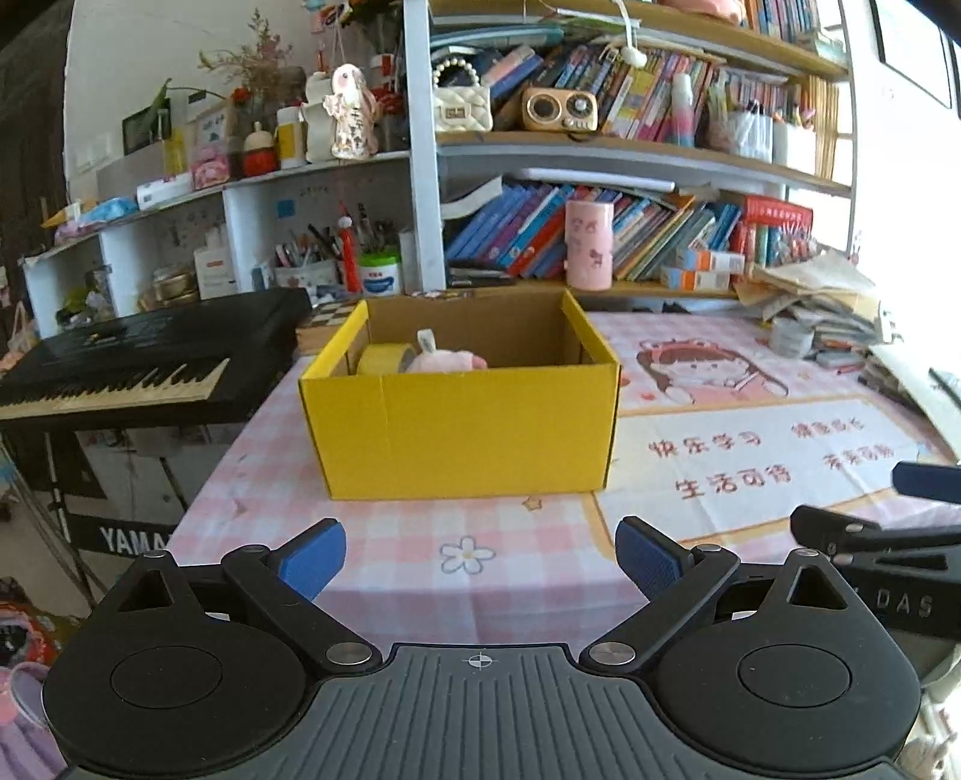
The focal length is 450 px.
If you swept your eyes down from the top edge of the picture, which of the black keyboard piano or the pink cup would you come to first? the pink cup
If the black keyboard piano were dragged vertically to the bottom of the photo, would the bottom-right quarter contain it? no
Knock the black keyboard piano into the pink cup: which way does the pink cup go on camera, left or right? right
If the arm must approach the pink cup from the side without crossing over the yellow tape roll in the image, should it come from the left or right? right
With y measured downward from the top of the image, whose center has the lower y number, the black keyboard piano or the pink cup? the pink cup
